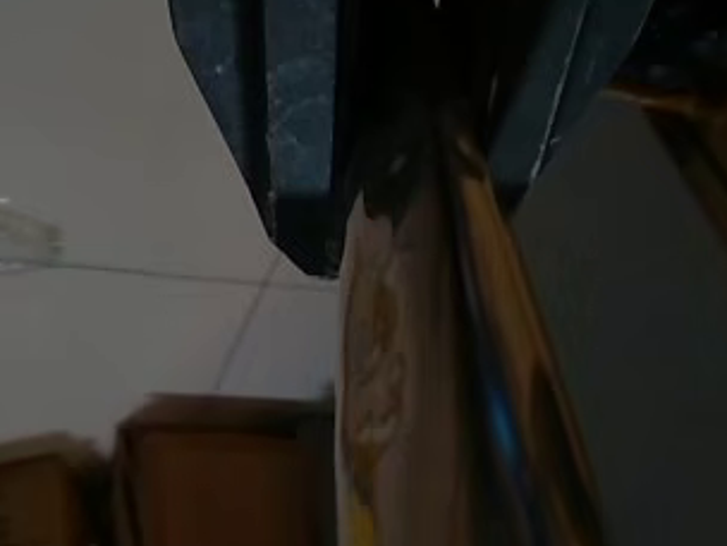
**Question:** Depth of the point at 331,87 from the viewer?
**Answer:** around 0.075 m

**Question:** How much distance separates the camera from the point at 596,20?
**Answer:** around 0.076 m

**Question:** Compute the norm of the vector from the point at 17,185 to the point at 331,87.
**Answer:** around 0.989 m

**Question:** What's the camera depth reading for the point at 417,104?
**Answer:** around 0.076 m

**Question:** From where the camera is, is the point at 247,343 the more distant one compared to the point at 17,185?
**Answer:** yes

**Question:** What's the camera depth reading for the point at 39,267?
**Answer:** around 1.074 m

